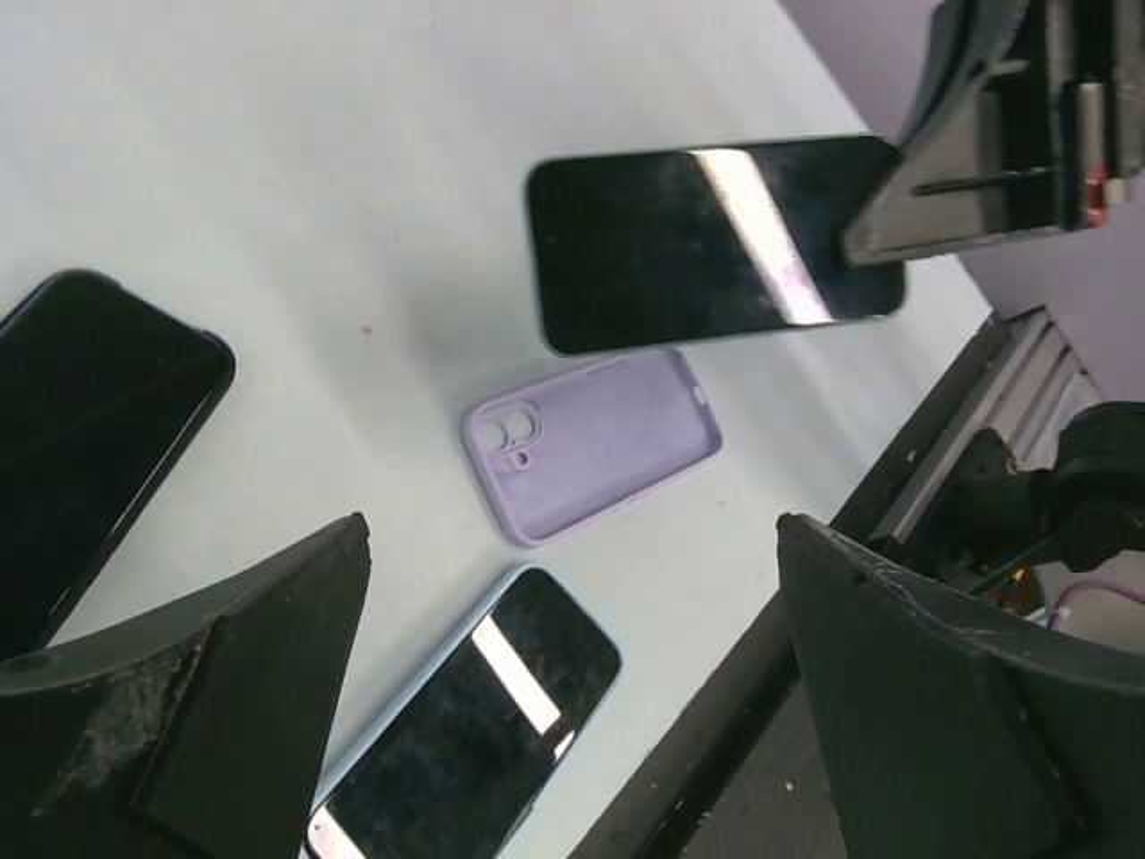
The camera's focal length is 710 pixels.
How far off is the phone at column 448, row 773 from whoever took this picture? Spell it out. two hundred eighty millimetres
In the real world, how wide is the lilac case? Spell it out. seventy-four millimetres
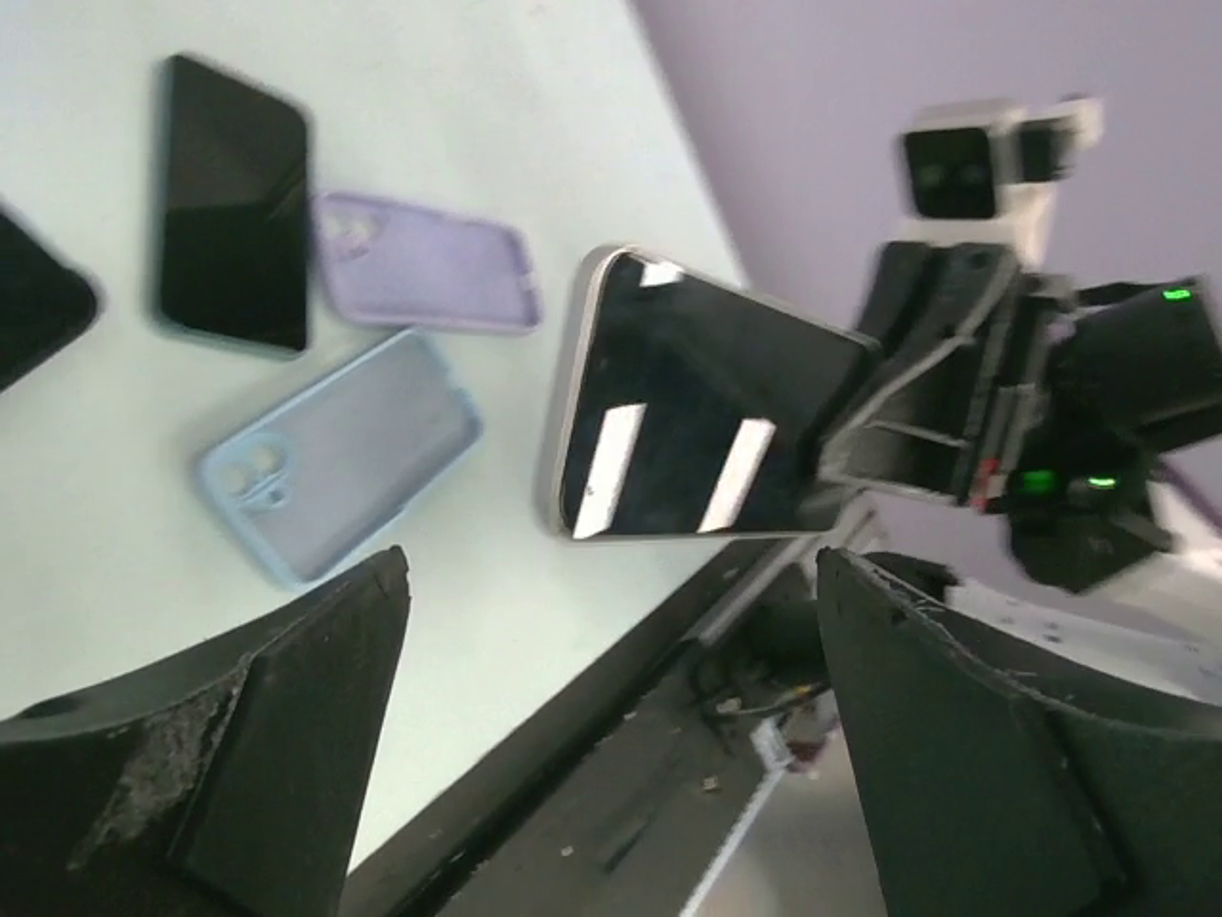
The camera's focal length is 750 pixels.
How far off is the phone at column 235, row 170 from whoever took this picture? Spell it out. three hundred fifty-five millimetres
In the real world, how wide is the phone at column 235, row 170? Spell it out. sixty-seven millimetres
